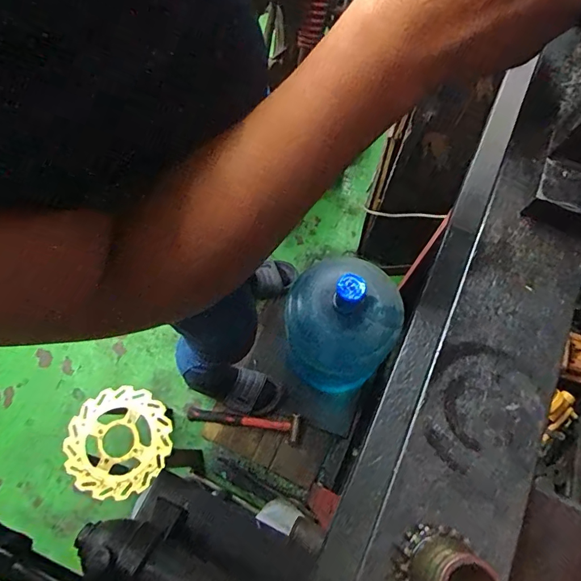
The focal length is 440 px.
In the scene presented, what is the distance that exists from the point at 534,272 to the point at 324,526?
1026 millimetres

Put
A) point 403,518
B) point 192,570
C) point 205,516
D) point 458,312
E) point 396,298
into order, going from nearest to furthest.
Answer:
point 403,518 → point 458,312 → point 192,570 → point 205,516 → point 396,298

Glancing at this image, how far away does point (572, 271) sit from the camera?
218mm

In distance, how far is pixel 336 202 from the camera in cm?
145.7

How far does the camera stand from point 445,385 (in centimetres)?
19.9

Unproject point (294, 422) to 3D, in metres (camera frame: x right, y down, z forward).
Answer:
(0.010, 0.357, 1.195)

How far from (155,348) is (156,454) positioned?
491 millimetres

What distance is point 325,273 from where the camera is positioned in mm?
963

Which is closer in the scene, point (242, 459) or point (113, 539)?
point (113, 539)

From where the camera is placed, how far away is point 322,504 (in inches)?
43.84

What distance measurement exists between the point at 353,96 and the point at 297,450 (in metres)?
1.11

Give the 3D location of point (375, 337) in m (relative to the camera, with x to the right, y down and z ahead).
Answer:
(0.175, 0.096, 0.904)

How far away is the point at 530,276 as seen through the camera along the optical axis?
0.22m

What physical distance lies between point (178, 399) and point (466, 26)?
3.834 ft

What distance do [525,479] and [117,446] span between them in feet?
2.57

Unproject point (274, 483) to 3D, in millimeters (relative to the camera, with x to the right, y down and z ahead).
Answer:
(-40, 501, 1147)

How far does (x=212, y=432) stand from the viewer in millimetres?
1192

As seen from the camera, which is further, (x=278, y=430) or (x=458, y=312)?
(x=278, y=430)

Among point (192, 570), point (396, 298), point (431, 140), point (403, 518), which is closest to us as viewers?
point (403, 518)

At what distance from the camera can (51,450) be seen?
1.17 meters

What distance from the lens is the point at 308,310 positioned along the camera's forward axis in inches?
37.24

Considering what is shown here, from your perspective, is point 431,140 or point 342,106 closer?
point 342,106

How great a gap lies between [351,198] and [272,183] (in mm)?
1260
